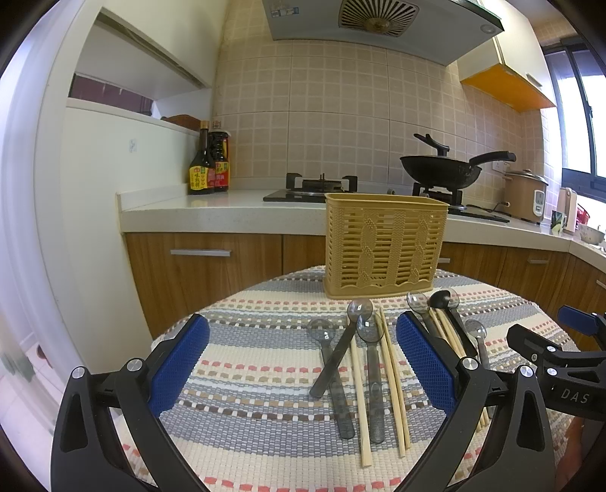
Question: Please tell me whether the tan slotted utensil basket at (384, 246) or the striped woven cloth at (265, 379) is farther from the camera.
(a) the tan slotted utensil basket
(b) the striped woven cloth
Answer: a

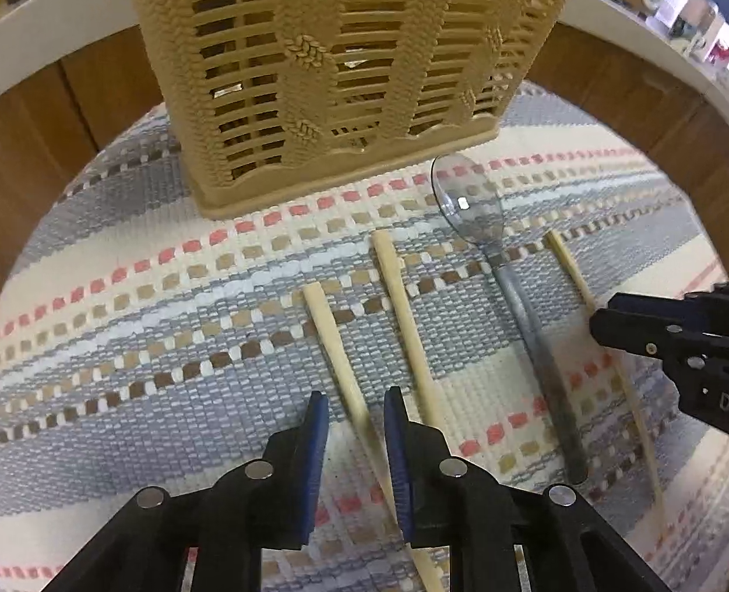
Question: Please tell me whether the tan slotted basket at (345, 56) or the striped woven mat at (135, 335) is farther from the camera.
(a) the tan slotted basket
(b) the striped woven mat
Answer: b

